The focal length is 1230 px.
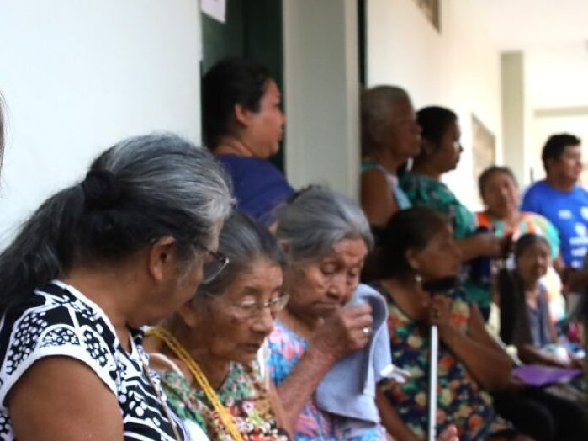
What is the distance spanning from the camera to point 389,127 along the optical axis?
584 centimetres

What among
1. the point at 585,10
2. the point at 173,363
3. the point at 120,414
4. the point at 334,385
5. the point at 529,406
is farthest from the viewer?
the point at 585,10

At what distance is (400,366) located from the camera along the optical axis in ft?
14.0

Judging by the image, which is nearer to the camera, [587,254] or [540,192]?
[587,254]

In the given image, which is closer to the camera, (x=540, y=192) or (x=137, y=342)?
(x=137, y=342)

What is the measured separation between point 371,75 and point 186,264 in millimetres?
4936

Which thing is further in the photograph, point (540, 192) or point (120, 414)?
point (540, 192)

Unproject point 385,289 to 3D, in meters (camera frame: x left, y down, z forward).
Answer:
(-0.32, 0.25, 4.36)

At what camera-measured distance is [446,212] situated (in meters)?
4.96

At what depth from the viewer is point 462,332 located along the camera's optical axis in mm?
4564

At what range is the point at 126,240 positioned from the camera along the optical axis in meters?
2.32

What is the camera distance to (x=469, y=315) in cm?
475

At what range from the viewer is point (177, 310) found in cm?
280

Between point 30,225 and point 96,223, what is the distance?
14cm

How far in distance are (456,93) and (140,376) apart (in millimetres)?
8953

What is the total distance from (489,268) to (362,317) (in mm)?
2579

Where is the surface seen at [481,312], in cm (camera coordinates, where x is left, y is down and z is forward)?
(-91, 45, 600)

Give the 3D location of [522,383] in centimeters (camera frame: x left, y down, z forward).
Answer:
(-95, 68, 517)

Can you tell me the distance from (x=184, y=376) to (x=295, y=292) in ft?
2.99

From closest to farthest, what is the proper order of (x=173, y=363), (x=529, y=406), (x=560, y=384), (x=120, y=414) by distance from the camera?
1. (x=120, y=414)
2. (x=173, y=363)
3. (x=529, y=406)
4. (x=560, y=384)

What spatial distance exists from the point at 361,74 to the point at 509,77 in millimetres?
8426

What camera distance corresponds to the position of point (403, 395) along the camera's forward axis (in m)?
4.25

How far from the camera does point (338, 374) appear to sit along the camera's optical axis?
11.4 ft
